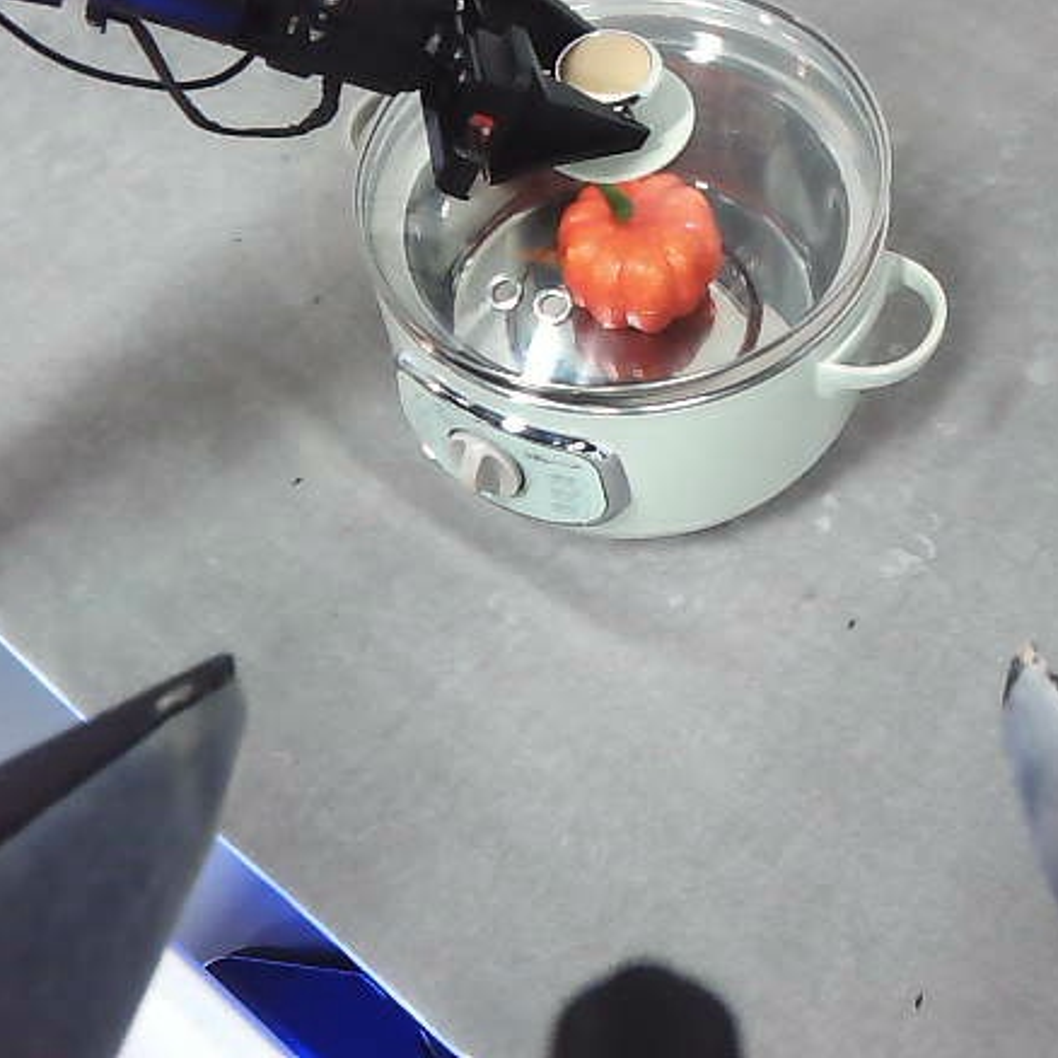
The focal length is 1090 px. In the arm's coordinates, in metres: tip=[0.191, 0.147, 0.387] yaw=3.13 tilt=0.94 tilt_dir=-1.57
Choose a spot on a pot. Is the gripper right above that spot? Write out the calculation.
Pot: pixel (600, 431)
Where the gripper would land: (626, 1019)
Offset right in the image ~ -0.013 m
Offset up in the image ~ 0.205 m
Image right, in the arm's axes = (cos(yaw), sin(yaw)) = (cos(3.13), sin(3.13)) = (-1.000, 0.012)
Image up, in the arm's axes = (-sin(yaw), cos(yaw)) = (-0.012, -1.000)
Move = offset right * image right + offset up * image up = -0.013 * (-1.000, 0.012) + 0.205 * (-0.012, -1.000) = (0.011, -0.205) m
Goal = tip + move = (0.191, 0.147) + (0.011, -0.205) = (0.202, -0.058) m
Distance to move = sqrt(0.011**2 + (-0.205)**2) = 0.205 m
Lined up (within 0.02 m)? 0.205 >= 0.02, so no
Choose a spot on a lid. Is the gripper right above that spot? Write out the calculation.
Lid: pixel (783, 153)
Where the gripper would land: (626, 1019)
Offset right in the image ~ 0.073 m
Offset up in the image ~ 0.367 m
Image right, in the arm's axes = (cos(yaw), sin(yaw)) = (cos(3.13), sin(3.13)) = (-1.000, 0.012)
Image up, in the arm's axes = (-sin(yaw), cos(yaw)) = (-0.012, -1.000)
Move = offset right * image right + offset up * image up = 0.073 * (-1.000, 0.012) + 0.367 * (-0.012, -1.000) = (-0.077, -0.366) m
Goal = tip + move = (0.191, 0.147) + (-0.077, -0.366) = (0.114, -0.219) m
Distance to move = sqrt((-0.077)**2 + (-0.366)**2) = 0.374 m
Lined up (within 0.02 m)? 0.374 >= 0.02, so no
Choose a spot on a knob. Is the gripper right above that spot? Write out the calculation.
Knob: pixel (481, 464)
Where the gripper would land: (626, 1019)
Offset right in the image ~ -0.065 m
Offset up in the image ~ 0.205 m
Image right, in the arm's axes = (cos(yaw), sin(yaw)) = (cos(3.13), sin(3.13)) = (-1.000, 0.012)
Image up, in the arm's axes = (-sin(yaw), cos(yaw)) = (-0.012, -1.000)
Move = offset right * image right + offset up * image up = -0.065 * (-1.000, 0.012) + 0.205 * (-0.012, -1.000) = (0.063, -0.206) m
Goal = tip + move = (0.191, 0.147) + (0.063, -0.206) = (0.254, -0.059) m
Distance to move = sqrt(0.063**2 + (-0.206)**2) = 0.215 m
Lined up (within 0.02 m)? 0.215 >= 0.02, so no
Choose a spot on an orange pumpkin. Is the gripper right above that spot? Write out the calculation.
Orange pumpkin: pixel (638, 242)
Where the gripper would land: (626, 1019)
Offset right in the image ~ 0.002 m
Offset up in the image ~ 0.316 m
Image right, in the arm's axes = (cos(yaw), sin(yaw)) = (cos(3.13), sin(3.13)) = (-1.000, 0.012)
Image up, in the arm's axes = (-sin(yaw), cos(yaw)) = (-0.012, -1.000)
Move = offset right * image right + offset up * image up = 0.002 * (-1.000, 0.012) + 0.316 * (-0.012, -1.000) = (-0.006, -0.316) m
Goal = tip + move = (0.191, 0.147) + (-0.006, -0.316) = (0.185, -0.169) m
Distance to move = sqrt((-0.006)**2 + (-0.316)**2) = 0.316 m
Lined up (within 0.02 m)? 0.316 >= 0.02, so no
